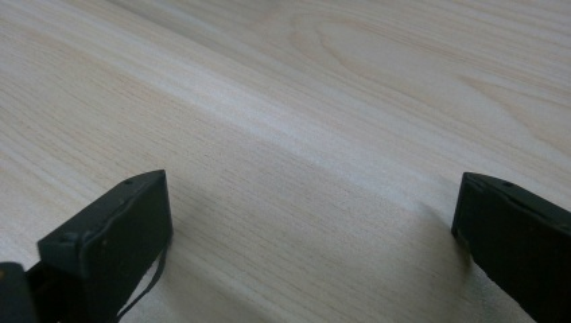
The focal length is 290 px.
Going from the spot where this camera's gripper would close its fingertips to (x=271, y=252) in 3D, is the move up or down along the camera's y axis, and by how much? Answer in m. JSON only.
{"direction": "down", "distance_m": 0.023}

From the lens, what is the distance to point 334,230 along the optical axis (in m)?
0.10

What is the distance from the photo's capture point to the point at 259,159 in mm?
112

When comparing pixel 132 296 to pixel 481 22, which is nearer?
pixel 132 296

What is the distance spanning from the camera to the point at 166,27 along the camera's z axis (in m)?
0.14

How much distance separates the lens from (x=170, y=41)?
0.459 ft

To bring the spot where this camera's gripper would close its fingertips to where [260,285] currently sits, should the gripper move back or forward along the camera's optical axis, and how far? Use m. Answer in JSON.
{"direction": "back", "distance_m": 0.021}

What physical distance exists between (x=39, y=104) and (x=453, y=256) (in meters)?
0.17

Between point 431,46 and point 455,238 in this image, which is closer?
point 455,238

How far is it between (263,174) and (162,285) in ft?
0.16

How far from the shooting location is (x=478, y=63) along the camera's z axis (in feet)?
0.44

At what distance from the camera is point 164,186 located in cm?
8.1

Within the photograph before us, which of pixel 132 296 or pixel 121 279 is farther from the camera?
pixel 132 296

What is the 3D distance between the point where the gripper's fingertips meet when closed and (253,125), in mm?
30

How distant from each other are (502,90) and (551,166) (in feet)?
0.12

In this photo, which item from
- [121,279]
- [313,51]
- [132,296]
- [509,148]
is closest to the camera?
[121,279]

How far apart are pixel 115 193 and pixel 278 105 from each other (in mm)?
72

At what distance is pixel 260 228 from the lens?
0.328ft

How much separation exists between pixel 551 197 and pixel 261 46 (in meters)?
0.13

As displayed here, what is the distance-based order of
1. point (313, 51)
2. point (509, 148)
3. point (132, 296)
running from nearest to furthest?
point (132, 296), point (509, 148), point (313, 51)

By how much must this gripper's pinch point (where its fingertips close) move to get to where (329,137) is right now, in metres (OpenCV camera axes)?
(0.009, -0.016, 0.003)

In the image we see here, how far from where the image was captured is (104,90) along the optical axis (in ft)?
0.42

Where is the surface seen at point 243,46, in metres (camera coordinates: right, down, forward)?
(-0.020, -0.054, 0.138)

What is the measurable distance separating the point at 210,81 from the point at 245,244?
2.88 inches

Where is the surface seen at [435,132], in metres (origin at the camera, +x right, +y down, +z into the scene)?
(0.060, -0.012, 0.117)

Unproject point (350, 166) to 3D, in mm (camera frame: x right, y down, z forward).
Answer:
(25, 2, 110)

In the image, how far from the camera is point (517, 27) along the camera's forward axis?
14.4 cm
